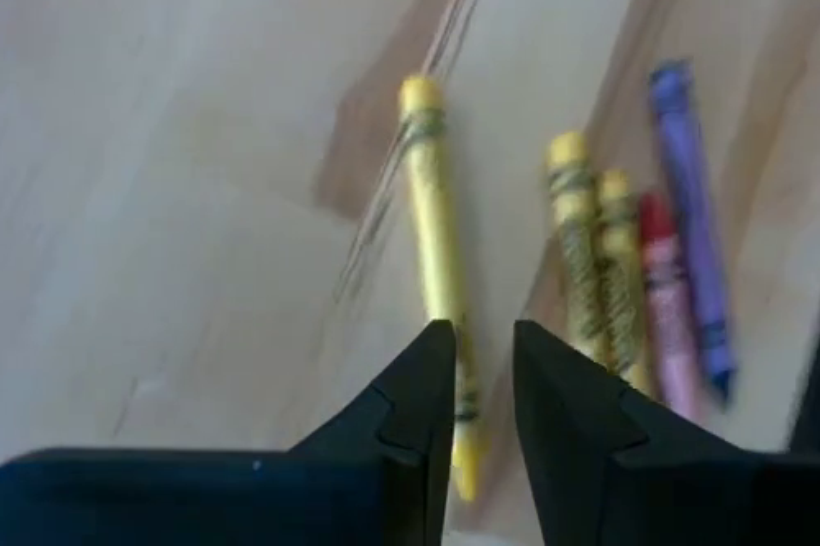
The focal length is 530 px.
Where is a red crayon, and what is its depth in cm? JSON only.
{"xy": [674, 346], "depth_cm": 14.1}
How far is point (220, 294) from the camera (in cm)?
10.7
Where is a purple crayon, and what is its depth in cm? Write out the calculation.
Position in the image: (671, 79)
Edge pixels: (667, 63), (724, 400)
Size in pixels = √((724 - 667)² + (400 - 63)²) = 342 px
Physical size ≈ 9.3 cm
Depth = focal length × physical size / size in pixels = 530 × 9.3 / 342 = 14.4 cm
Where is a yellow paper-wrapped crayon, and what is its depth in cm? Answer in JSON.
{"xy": [620, 236], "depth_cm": 13.1}
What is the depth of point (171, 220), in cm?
10.4
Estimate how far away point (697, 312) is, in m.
0.143
